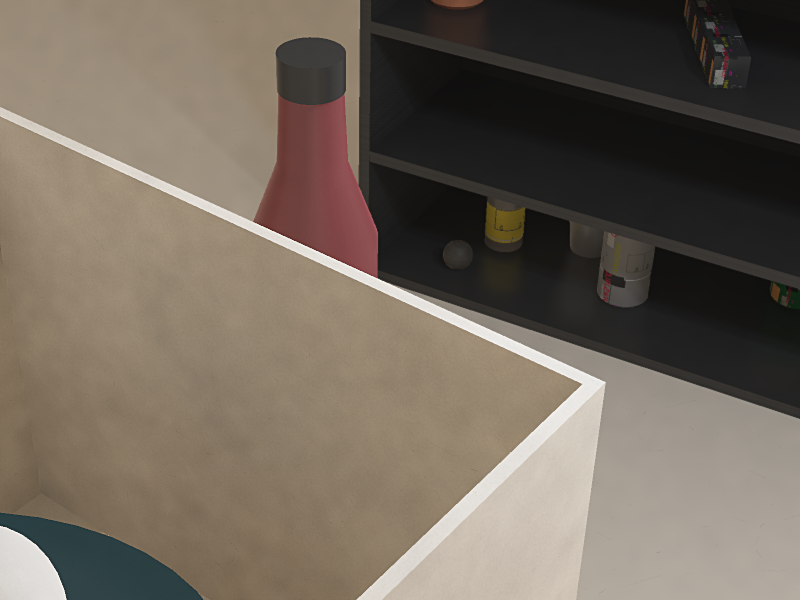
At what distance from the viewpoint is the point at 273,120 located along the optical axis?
7.506ft

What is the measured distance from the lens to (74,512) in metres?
0.711

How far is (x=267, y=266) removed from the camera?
52.8 cm

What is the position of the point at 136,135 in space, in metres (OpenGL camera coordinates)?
(-0.406, 0.254, -2.239)

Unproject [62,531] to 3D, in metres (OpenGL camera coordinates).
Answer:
(-0.136, -0.094, -0.587)

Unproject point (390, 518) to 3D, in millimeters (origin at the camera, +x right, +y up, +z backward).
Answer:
(-4, -83, -554)

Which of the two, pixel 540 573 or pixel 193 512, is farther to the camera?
pixel 193 512

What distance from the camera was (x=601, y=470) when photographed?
1.645 meters

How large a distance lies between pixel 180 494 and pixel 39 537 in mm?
75

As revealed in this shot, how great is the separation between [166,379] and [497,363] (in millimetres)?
182

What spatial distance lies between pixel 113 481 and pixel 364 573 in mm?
151

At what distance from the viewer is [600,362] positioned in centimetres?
180.6

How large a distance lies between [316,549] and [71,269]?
15.6 cm

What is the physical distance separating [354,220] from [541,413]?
0.660 feet

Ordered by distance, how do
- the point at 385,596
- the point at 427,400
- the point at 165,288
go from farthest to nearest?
1. the point at 165,288
2. the point at 427,400
3. the point at 385,596

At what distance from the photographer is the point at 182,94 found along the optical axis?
2.351 meters

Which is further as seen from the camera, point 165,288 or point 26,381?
point 26,381

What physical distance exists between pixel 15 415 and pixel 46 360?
0.044 metres

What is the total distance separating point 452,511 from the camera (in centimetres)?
41.0

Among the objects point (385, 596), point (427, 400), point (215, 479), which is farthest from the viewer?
point (215, 479)

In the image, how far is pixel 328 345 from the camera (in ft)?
1.732

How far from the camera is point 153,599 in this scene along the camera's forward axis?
1.846 ft

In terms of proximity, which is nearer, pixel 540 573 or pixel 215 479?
pixel 540 573
